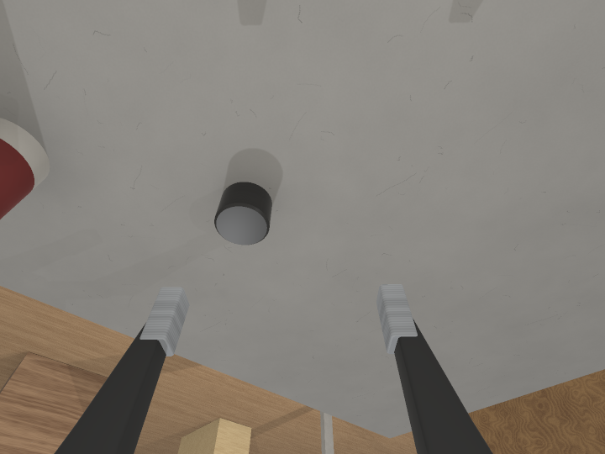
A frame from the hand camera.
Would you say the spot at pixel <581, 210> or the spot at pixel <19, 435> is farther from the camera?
My answer is the spot at pixel <19, 435>.
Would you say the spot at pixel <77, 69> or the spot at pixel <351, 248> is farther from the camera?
My answer is the spot at pixel <351, 248>.
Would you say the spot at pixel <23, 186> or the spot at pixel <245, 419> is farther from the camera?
My answer is the spot at pixel <245, 419>.
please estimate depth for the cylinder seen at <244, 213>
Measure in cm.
Approximately 19.0 centimeters.
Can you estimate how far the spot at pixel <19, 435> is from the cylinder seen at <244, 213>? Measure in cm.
They're about 214.4 centimeters apart.
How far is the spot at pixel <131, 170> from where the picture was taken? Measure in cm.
Estimated at 20.0 centimeters.
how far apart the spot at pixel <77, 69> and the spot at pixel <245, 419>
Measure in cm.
About 266.0 centimeters.
